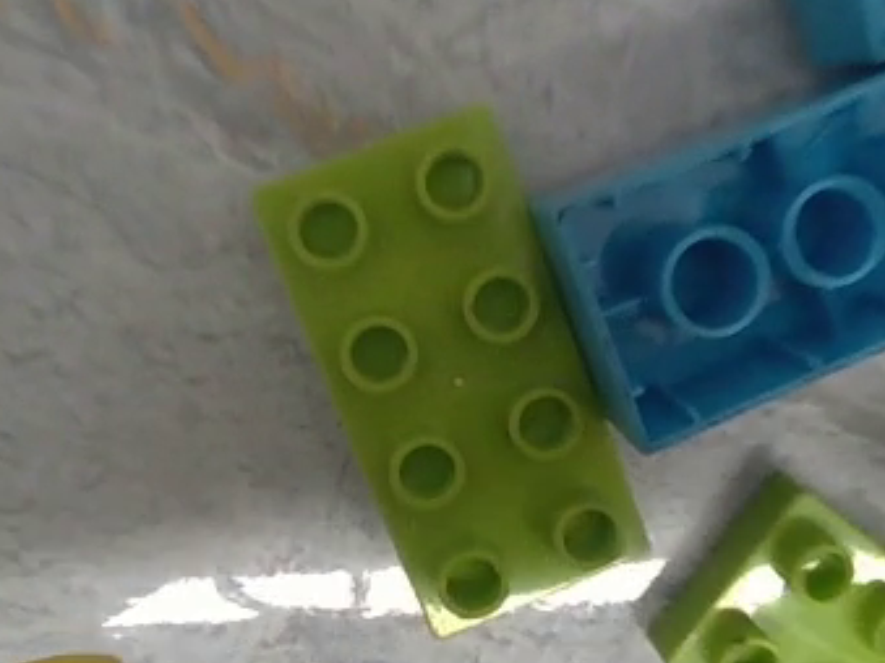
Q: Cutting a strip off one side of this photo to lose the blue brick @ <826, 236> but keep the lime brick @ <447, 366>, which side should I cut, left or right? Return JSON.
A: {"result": "right"}
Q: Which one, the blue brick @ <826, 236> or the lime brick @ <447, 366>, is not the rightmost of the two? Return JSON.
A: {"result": "the lime brick"}
